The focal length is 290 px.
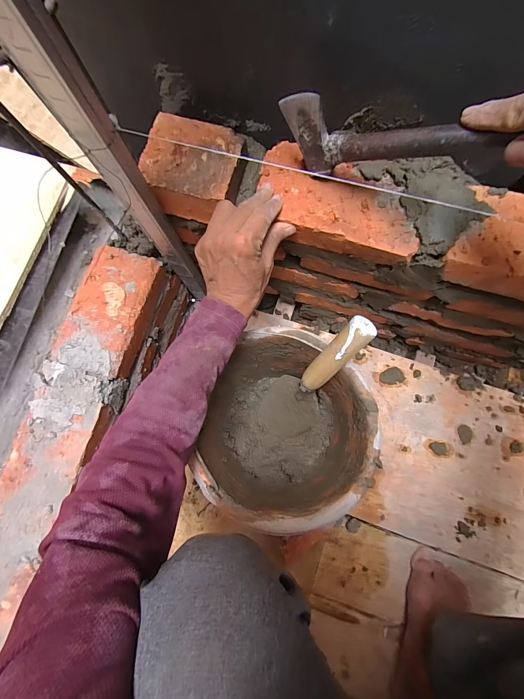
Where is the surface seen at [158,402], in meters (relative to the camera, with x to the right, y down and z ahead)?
(-0.099, 0.051, 0.279)

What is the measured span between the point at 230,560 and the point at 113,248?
451 millimetres

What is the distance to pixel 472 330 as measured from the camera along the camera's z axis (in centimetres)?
46.1

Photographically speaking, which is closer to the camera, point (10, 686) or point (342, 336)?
point (10, 686)

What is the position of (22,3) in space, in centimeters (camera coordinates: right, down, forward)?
(-13.3, -19.2, 16.4)

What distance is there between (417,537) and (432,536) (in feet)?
0.084

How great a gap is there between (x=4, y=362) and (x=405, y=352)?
72.7 cm

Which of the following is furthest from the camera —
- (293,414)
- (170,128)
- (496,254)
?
(293,414)

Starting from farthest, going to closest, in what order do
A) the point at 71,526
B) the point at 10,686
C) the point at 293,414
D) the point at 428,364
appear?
the point at 428,364, the point at 293,414, the point at 71,526, the point at 10,686

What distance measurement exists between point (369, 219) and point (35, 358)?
0.570m

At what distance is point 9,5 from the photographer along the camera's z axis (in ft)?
0.532

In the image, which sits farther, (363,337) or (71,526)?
(363,337)

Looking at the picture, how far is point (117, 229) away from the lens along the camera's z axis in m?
0.462

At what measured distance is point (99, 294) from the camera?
0.446 meters

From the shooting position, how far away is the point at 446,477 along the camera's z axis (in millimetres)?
517

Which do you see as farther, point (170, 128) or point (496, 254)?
point (170, 128)

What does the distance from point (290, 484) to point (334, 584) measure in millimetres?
217

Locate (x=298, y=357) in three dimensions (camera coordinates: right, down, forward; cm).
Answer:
(5.6, 1.2, 45.2)

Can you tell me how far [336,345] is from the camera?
13.93 inches

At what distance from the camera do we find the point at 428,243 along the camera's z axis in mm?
316

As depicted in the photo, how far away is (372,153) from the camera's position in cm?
26.7

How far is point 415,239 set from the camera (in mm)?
319

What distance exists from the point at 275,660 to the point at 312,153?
401mm
